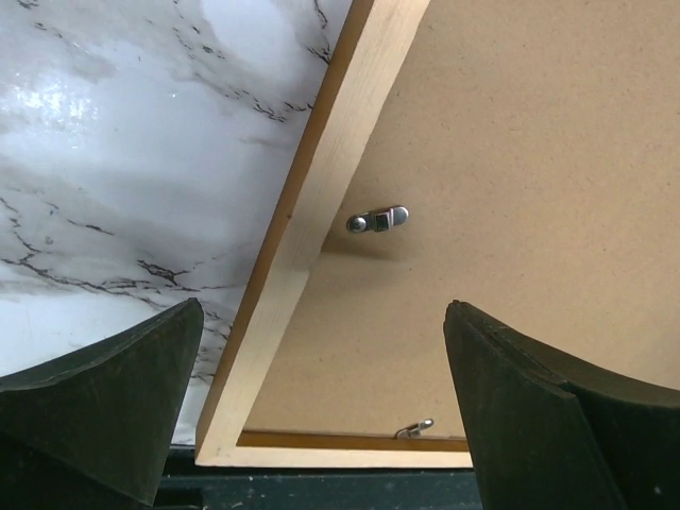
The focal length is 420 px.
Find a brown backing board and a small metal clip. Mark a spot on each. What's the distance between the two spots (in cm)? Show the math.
Brown backing board: pixel (525, 140), depth ≈ 16.1 cm
Small metal clip: pixel (380, 220), depth ≈ 15.9 cm
Offset across the image ≈ 6.5 cm
Depth offset = 16.1 - 15.9 = 0.2 cm
Straight-line distance = √(offset across the image² + depth offset²) = √(6.5² + 0.2²) = 6.5 cm
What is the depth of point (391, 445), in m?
0.234
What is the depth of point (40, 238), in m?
0.138
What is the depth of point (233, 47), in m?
0.123
